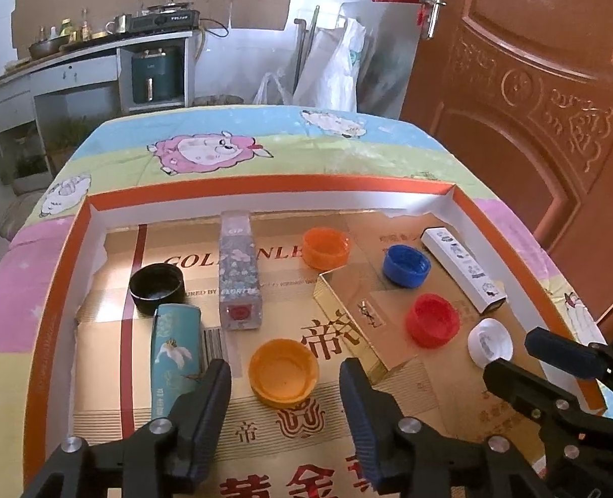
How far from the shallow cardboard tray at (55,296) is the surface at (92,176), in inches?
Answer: 7.4 inches
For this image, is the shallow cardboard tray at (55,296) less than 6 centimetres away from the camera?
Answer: no
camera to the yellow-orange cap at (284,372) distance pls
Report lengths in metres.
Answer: 0.127 metres
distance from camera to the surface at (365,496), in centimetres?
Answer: 9.7 centimetres
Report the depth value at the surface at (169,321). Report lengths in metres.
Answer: 0.127 metres
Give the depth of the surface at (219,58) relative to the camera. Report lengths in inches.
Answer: 60.2 inches
